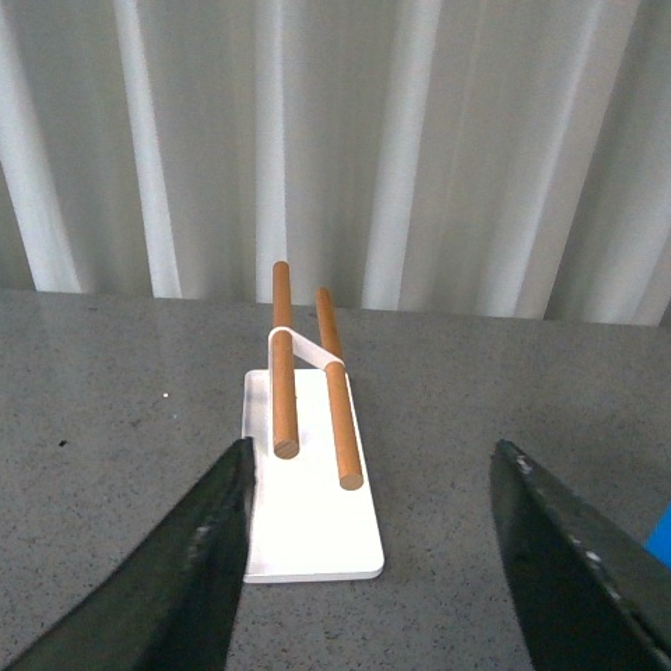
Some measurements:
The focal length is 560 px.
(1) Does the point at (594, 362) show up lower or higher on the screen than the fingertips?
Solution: higher
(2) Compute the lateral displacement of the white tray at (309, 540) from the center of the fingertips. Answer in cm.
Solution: 1.4 centimetres to the left
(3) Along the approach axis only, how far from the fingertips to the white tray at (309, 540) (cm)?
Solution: 20.4 centimetres
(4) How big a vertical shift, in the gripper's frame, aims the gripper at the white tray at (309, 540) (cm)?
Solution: 25.9 centimetres down
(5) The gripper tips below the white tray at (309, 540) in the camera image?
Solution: no
